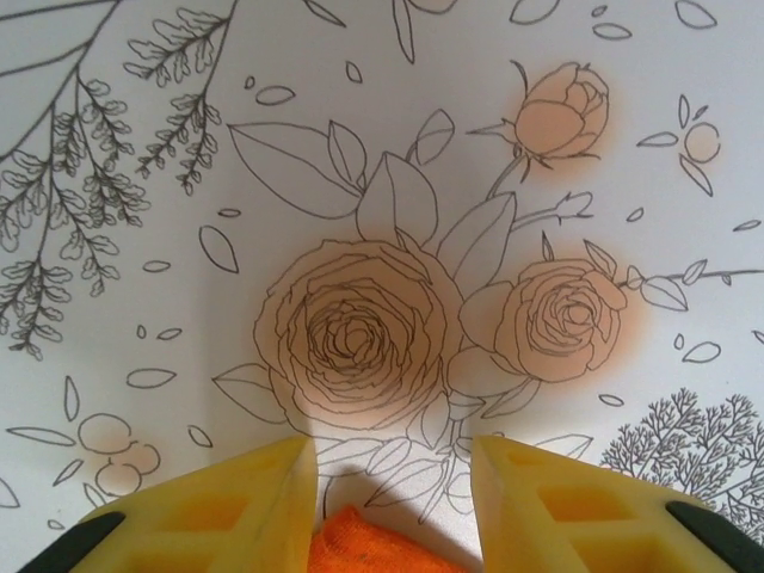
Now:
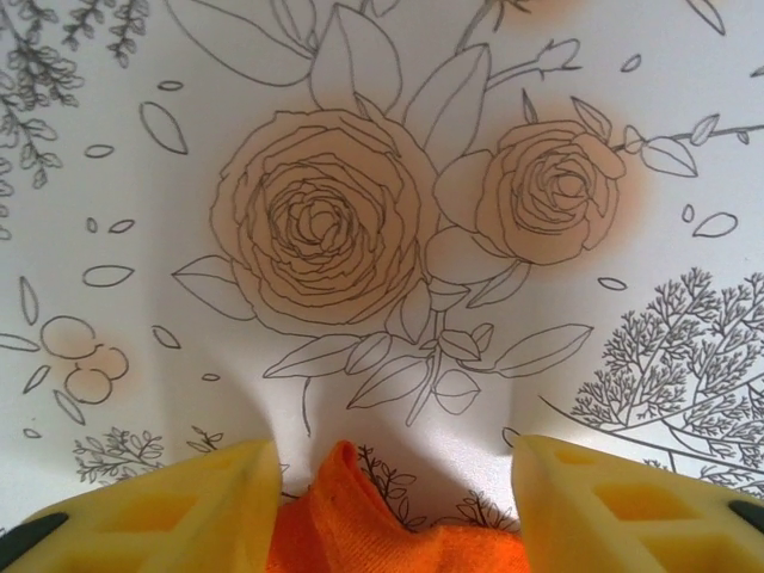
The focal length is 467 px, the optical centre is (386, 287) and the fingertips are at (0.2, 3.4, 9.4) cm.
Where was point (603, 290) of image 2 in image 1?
[603, 406]
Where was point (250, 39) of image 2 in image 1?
[306, 177]
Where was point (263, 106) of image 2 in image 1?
[312, 235]
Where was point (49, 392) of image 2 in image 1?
[79, 484]
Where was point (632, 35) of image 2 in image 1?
[636, 192]
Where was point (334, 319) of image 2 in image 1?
[360, 424]
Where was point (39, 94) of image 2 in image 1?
[108, 215]
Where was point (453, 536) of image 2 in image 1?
out of view
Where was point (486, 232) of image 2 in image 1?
[503, 352]
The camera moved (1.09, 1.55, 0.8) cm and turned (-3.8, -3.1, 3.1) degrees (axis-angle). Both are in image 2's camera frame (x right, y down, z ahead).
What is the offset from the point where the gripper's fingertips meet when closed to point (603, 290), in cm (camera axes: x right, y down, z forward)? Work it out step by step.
Same point in image 1: (603, 406)
Lens distortion: small
Without the rotation = (603, 406) rotated by (3.8, 3.1, -3.1) degrees = (637, 364)
Disparity in y = 364 - 290 = 74 px
Pixels from centre = 364 - 287 = 77 px
Depth = (focal length * move down - pixels from centre * move ahead) / disparity = (467 * 1.55 - 77 * 0.8) / 74 = (723.85 - 61.6) / 74 = 662.25 / 74 = 8.9 cm
Right of the camera = (x - centre x) * depth / focal length = (603 - 386) * 8.9 / 467 = 4.1 cm
Down from the camera = (y - centre y) * depth / focal length = (290 - 287) * 8.9 / 467 = 0.1 cm
Offset = (right, down, depth) - fingertips = (4.1, 0.1, 8.9) - (0.2, 3.4, 9.4) = (3.9, -3.3, -0.5) cm
Would the fingertips close on that exact spot? no
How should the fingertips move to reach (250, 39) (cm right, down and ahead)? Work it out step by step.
Same point in image 1: (306, 177)
Lens distortion: small
Without the rotation = (306, 177) rotated by (3.8, 3.1, -3.1) degrees = (324, 149)
Disparity in y = 149 - 39 = 110 px
Pixels from centre = 149 - 287 = -138 px
Depth = (focal length * move down - pixels from centre * move ahead) / disparity = (467 * 1.55 - (-138) * 0.8) / 110 = (723.85 - (-110.4)) / 110 = 834.25 / 110 = 7.6 cm
Right of the camera = (x - centre x) * depth / focal length = (250 - 386) * 7.6 / 467 = -2.2 cm
Down from the camera = (y - centre y) * depth / focal length = (39 - 287) * 7.6 / 467 = -4.0 cm
Offset = (right, down, depth) - fingertips = (-2.2, -4.0, 7.6) - (0.2, 3.4, 9.4) = (-2.4, -7.4, -1.8) cm
Would the fingertips close on that exact spot? no
